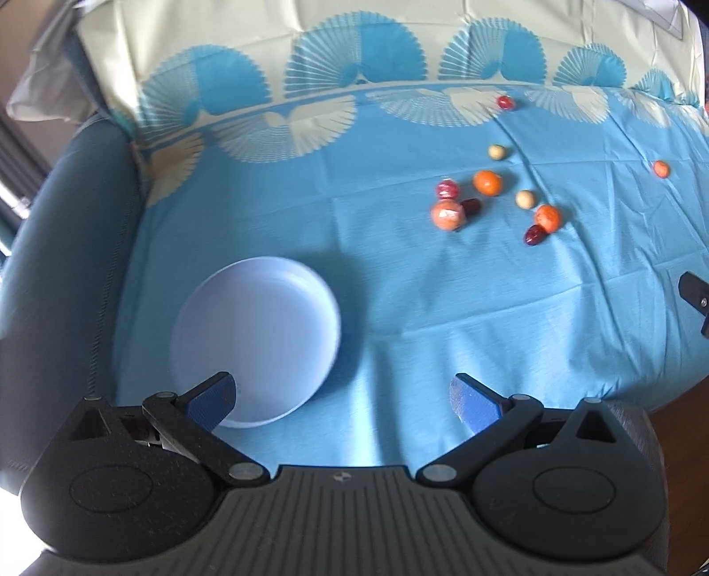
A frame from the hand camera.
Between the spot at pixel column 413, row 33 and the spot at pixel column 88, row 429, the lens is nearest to the spot at pixel column 88, row 429.
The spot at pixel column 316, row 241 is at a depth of 41 cm.
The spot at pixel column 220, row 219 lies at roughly 45 cm from the camera.
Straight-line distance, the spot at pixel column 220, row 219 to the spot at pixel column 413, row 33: 47 cm.
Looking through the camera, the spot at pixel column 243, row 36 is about 41 cm away.
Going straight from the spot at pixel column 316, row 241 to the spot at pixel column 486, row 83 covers 49 cm.
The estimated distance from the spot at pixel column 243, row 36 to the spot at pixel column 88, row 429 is 59 cm.
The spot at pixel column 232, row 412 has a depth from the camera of 31 cm.
